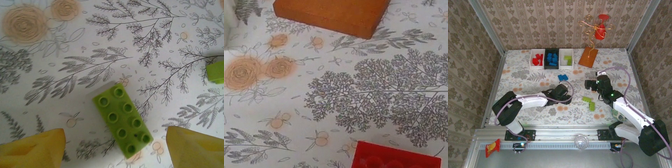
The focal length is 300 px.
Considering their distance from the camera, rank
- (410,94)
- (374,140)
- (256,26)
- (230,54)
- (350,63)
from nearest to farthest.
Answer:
(374,140) < (410,94) < (350,63) < (230,54) < (256,26)

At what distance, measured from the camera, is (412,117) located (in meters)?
0.276

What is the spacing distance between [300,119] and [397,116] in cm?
8.9

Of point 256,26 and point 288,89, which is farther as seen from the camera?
point 256,26

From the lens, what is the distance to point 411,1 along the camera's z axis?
0.362 metres

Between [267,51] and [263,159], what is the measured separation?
0.128 meters

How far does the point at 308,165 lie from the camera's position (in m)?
0.255

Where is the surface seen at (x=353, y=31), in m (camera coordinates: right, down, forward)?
(0.018, -0.055, 0.334)

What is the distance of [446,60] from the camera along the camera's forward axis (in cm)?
31.1

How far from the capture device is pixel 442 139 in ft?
0.859

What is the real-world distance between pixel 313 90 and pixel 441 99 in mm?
121

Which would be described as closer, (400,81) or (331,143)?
(331,143)

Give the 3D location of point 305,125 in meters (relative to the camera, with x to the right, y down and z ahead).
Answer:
(-0.029, 0.039, 0.279)

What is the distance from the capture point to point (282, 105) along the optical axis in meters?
0.293

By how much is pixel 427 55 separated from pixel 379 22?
0.213 feet

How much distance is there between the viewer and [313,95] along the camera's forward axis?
29.8 centimetres

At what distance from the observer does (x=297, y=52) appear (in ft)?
1.088

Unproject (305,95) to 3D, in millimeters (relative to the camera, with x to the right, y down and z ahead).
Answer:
(-31, 12, 298)

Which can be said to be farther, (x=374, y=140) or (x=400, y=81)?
(x=400, y=81)

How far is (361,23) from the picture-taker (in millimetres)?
325

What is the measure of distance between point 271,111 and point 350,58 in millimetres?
99

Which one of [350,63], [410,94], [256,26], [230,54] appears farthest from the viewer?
[256,26]
